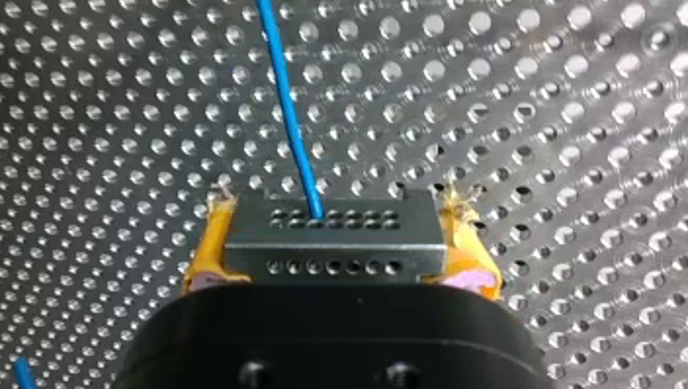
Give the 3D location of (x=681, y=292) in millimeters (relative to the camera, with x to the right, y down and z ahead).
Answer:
(153, 44, 271)

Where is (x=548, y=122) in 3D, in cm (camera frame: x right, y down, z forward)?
(8.9, -3.2, 25.9)

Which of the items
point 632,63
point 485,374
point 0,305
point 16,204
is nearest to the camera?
point 485,374

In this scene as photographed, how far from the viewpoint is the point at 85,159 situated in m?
0.349

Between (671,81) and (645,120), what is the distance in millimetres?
18

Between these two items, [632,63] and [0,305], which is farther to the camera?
[0,305]

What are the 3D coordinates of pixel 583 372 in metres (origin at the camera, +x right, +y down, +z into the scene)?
(0.122, 0.091, 0.303)

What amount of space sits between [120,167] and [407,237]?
0.271 meters

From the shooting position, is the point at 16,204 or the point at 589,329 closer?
the point at 589,329

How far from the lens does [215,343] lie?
0.078 meters

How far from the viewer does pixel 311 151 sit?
30.0cm

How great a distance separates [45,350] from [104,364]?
0.051 m

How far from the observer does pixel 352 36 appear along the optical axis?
0.271 m

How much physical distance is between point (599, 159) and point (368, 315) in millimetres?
209

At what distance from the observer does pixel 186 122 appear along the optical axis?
31.6cm

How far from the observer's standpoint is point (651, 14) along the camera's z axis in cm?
23.0

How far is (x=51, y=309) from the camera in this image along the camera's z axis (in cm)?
41.4

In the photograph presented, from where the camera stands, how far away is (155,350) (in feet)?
0.255

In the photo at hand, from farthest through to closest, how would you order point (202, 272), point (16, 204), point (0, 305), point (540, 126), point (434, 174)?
point (0, 305), point (16, 204), point (434, 174), point (540, 126), point (202, 272)

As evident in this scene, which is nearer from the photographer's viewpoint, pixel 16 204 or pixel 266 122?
pixel 266 122

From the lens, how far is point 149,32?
0.988ft

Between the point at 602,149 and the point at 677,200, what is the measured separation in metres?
0.038

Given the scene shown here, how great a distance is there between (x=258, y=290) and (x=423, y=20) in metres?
0.199
